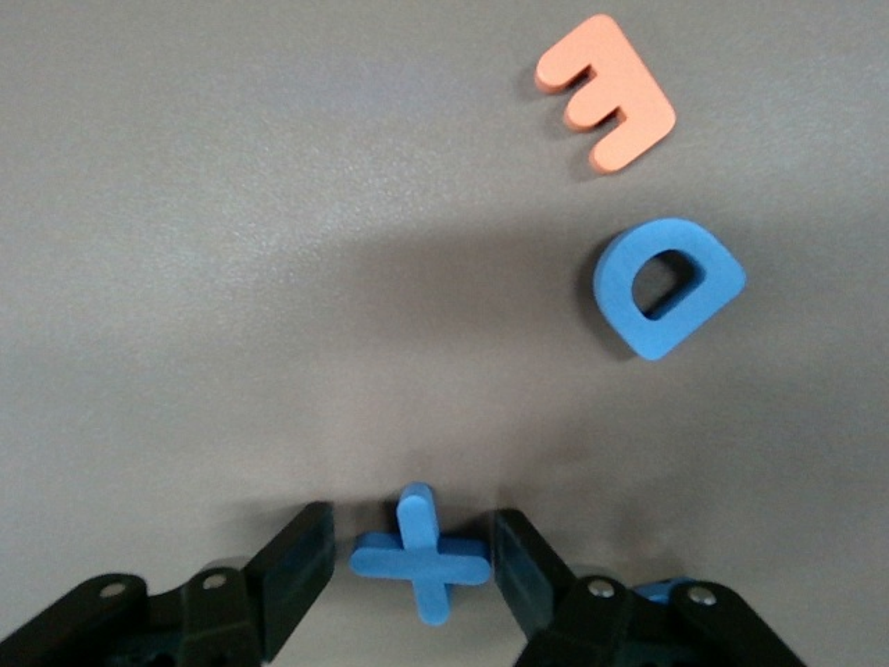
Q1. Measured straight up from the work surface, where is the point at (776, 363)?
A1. 0.000m

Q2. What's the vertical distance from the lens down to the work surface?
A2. 0.139m

